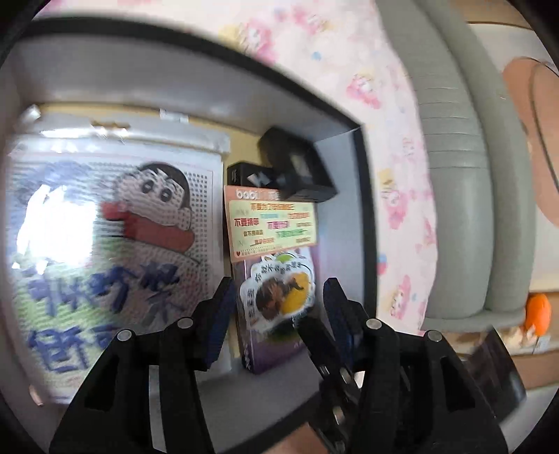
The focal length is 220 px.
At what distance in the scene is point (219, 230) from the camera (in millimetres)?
163

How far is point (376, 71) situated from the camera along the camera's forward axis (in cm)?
34.3

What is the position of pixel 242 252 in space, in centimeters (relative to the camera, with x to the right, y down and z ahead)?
(-2.6, 1.6, 15.4)

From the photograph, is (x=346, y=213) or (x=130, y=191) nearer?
(x=130, y=191)

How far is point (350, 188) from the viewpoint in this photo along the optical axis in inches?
6.85

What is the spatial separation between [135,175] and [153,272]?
6.7cm

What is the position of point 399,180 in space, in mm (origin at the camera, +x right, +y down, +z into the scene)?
(230, -94, 358)

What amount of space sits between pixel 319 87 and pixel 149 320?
0.337 m

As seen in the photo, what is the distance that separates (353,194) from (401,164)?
0.289 m

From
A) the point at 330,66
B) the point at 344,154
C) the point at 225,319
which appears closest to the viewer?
the point at 225,319

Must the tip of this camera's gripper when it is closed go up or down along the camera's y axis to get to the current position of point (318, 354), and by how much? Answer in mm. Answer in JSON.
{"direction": "down", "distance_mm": 63}

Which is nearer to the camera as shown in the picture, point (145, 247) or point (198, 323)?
point (198, 323)

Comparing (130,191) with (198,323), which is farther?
(130,191)

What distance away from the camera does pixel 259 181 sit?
0.168 metres

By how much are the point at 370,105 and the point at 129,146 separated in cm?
37.3

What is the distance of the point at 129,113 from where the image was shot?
10.5 cm

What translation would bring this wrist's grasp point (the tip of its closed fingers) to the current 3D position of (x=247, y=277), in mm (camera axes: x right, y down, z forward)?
(-23, 0, 25)

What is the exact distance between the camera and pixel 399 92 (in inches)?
15.84

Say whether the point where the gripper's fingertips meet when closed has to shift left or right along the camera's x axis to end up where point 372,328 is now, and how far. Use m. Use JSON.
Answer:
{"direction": "right", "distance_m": 0.038}

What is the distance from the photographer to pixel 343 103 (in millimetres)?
281

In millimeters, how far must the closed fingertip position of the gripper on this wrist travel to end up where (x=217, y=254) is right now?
59

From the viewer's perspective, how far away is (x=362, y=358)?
0.063m

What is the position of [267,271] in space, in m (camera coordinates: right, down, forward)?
(-0.009, 0.032, 0.166)

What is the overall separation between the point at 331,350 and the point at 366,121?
1.097 feet

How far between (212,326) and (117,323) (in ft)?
0.305

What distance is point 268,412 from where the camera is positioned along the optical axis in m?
0.125

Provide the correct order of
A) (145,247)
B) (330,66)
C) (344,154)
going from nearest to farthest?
(145,247)
(344,154)
(330,66)
